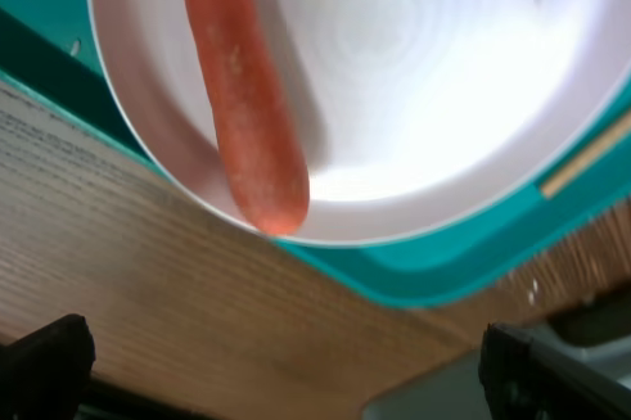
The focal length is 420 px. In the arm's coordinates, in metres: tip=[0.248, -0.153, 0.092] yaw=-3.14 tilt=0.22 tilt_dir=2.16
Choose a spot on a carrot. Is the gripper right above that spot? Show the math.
Carrot: at (258, 149)
Going straight down, the gripper lands at: (262, 173)
Offset right in the picture ~ -0.001 m
Offset up in the picture ~ 0.009 m
Picture right, in the arm's axes = (cos(yaw), sin(yaw)) = (cos(-3.14), sin(-3.14)) = (-1.000, -0.002)
Picture up, in the arm's axes = (-sin(yaw), cos(yaw)) = (0.002, -1.000)
Move = offset right * picture right + offset up * picture up = -0.001 * (-1.000, -0.002) + 0.009 * (0.002, -1.000) = (0.001, -0.009) m
Goal = tip + move = (0.248, -0.153) + (0.001, -0.009) = (0.249, -0.162) m
Length of the move = sqrt(0.001**2 + (-0.009)**2) = 0.009 m
Lined up (within 0.02 m)? 0.009 < 0.02, so yes
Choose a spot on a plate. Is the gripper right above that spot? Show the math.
Plate: at (456, 61)
Going straight down, the gripper lands at: (262, 173)
Offset right in the picture ~ 0.078 m
Offset up in the picture ~ 0.029 m
Picture right, in the arm's axes = (cos(yaw), sin(yaw)) = (cos(-3.14), sin(-3.14)) = (-1.000, -0.002)
Picture up, in the arm's axes = (-sin(yaw), cos(yaw)) = (0.002, -1.000)
Move = offset right * picture right + offset up * picture up = 0.078 * (-1.000, -0.002) + 0.029 * (0.002, -1.000) = (-0.078, -0.029) m
Goal = tip + move = (0.248, -0.153) + (-0.078, -0.029) = (0.170, -0.182) m
Length of the move = sqrt((-0.078)**2 + (-0.029)**2) = 0.083 m
Lined up (within 0.02 m)? 0.083 >= 0.02, so no
